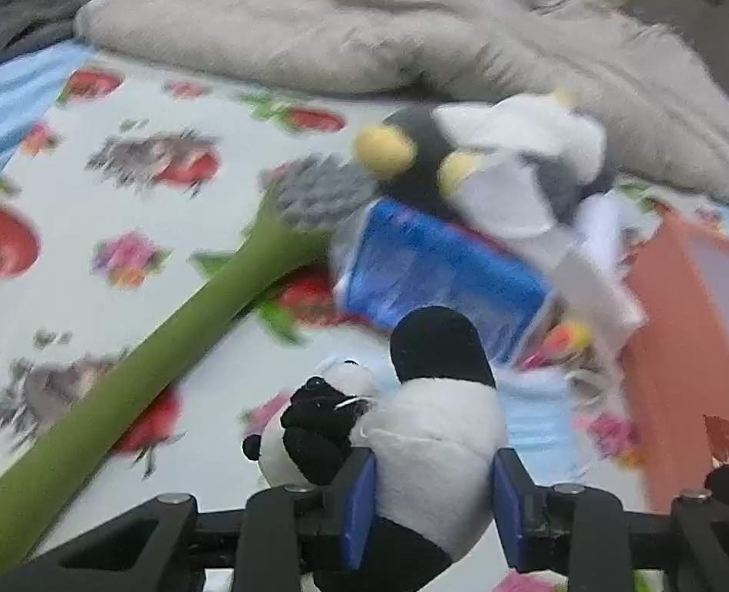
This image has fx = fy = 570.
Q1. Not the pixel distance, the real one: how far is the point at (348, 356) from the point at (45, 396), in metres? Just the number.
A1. 0.206

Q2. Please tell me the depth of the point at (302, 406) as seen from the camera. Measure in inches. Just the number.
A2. 6.7

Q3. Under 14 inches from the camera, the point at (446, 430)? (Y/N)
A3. Y

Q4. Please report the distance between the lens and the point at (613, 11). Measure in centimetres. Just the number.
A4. 116.3

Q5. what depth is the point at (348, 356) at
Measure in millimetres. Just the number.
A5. 397

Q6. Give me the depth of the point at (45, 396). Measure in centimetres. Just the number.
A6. 30.8

